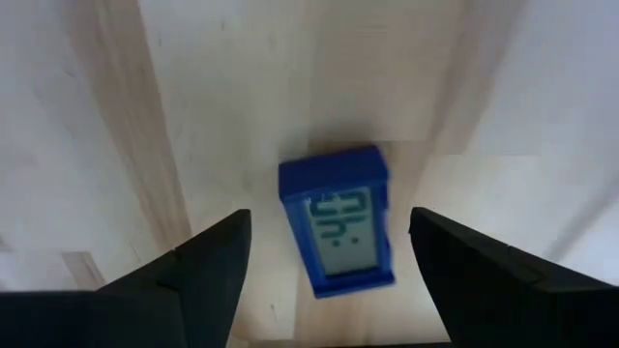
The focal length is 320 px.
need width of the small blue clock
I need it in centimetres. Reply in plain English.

To grasp the small blue clock, the gripper must open about 3.3 cm.

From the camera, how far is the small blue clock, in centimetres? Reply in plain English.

The z-distance from the camera to the small blue clock is 11.3 cm.

